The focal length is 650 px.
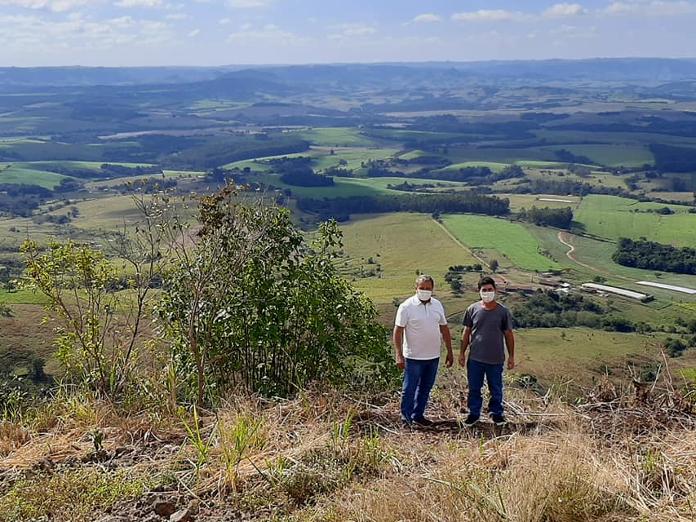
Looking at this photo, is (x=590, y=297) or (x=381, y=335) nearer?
(x=381, y=335)

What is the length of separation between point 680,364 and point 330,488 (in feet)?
129

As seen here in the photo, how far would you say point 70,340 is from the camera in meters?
9.61

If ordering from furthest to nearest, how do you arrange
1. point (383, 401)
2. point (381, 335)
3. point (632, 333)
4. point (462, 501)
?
point (632, 333) > point (381, 335) > point (383, 401) > point (462, 501)

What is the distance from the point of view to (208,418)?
6731 millimetres

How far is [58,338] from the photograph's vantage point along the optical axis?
9.67m

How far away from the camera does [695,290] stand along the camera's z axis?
75.0 meters

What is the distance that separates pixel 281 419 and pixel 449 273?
74026mm

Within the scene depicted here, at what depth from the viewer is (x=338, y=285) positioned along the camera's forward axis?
9.49m

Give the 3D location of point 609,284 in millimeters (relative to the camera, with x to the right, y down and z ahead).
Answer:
(30092, 2705, 77818)

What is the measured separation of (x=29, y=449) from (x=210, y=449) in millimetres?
1720

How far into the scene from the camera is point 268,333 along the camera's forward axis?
828cm

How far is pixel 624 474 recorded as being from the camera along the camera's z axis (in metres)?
4.83

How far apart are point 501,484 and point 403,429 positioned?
2226 millimetres

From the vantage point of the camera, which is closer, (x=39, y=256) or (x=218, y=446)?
(x=218, y=446)

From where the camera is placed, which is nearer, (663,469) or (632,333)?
(663,469)

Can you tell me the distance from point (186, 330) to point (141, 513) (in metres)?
3.73

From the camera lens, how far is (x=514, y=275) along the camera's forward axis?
8048 centimetres

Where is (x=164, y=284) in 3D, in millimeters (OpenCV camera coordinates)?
(-2518, 320, 8800)

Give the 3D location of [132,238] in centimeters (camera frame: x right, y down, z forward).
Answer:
(-336, -35, 998)

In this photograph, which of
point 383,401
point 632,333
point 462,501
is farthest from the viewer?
point 632,333

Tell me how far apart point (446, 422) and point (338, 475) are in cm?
235

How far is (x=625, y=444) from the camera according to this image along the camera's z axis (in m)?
5.83
